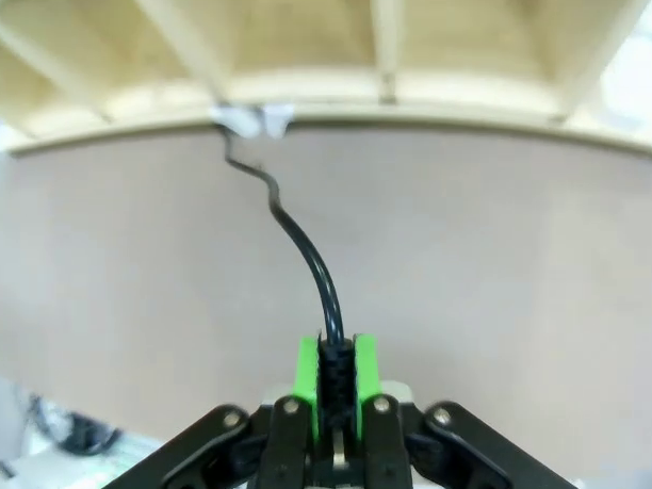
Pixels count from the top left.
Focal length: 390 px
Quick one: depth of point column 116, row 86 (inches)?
Estimated at 17.6 inches.
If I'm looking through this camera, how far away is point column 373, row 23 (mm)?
It's about 408 millimetres away.
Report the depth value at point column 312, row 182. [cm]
The depth is 44.8 centimetres.
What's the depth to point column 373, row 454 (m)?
About 0.087 metres from the camera.
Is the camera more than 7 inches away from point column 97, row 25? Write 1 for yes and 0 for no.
1
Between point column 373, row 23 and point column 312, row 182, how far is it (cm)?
Straight line: 20.8 centimetres.
